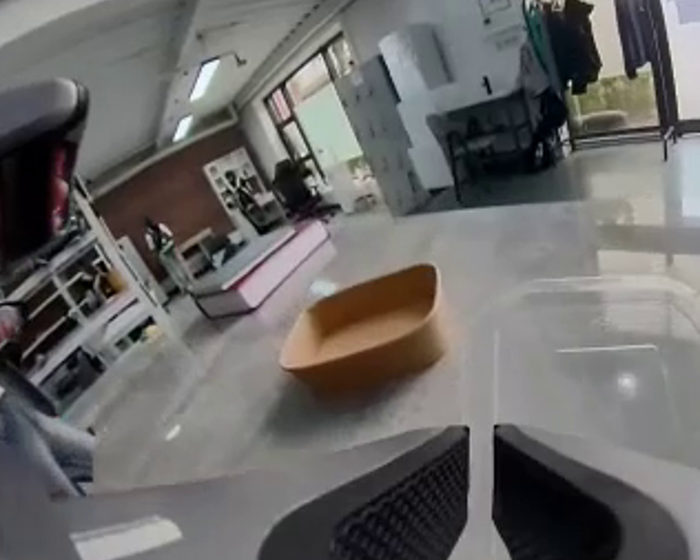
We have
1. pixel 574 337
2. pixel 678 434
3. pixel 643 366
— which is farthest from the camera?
pixel 574 337

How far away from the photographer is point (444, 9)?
8.341 ft

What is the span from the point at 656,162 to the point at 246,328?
8.632 ft

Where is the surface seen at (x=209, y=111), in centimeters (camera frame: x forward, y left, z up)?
(606.1, 274.0, 296.9)

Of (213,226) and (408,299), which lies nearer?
(408,299)

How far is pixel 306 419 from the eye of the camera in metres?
0.320

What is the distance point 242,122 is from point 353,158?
2.484 meters

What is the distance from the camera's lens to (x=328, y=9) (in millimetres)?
3491

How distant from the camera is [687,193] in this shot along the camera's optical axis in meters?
1.175

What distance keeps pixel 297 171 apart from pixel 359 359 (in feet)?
19.968

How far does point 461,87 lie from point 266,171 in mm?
4298

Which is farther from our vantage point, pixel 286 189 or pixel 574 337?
pixel 286 189

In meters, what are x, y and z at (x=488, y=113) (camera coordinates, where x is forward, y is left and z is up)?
(2.608, -1.139, 1.502)

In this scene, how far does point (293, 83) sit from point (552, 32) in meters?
4.501

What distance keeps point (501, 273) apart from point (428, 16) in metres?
3.502

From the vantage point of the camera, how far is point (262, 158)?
6.220 meters

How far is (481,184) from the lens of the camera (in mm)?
2828

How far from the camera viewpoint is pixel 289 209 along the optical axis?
6.155 m

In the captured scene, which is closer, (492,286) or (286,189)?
(492,286)

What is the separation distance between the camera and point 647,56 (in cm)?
142.6

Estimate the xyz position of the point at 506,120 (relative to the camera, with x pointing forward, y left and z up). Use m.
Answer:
(2.543, -1.285, 1.432)

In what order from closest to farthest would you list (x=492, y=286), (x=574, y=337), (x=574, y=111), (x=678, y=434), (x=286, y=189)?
1. (x=678, y=434)
2. (x=574, y=337)
3. (x=492, y=286)
4. (x=574, y=111)
5. (x=286, y=189)

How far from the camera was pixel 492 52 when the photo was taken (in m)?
2.433
